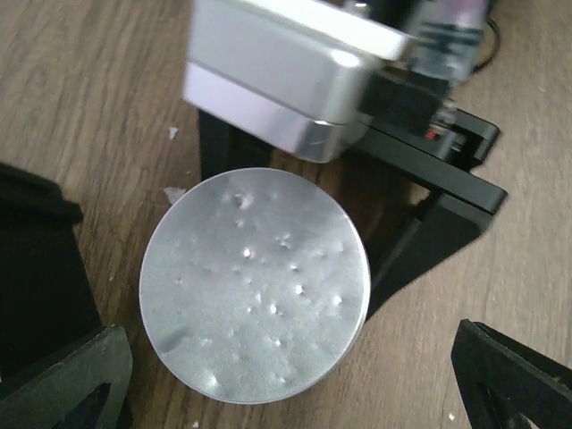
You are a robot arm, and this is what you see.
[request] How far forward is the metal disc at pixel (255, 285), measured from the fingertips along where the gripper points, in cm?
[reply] 2.9
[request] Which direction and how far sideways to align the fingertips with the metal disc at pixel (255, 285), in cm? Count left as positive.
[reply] 1.3
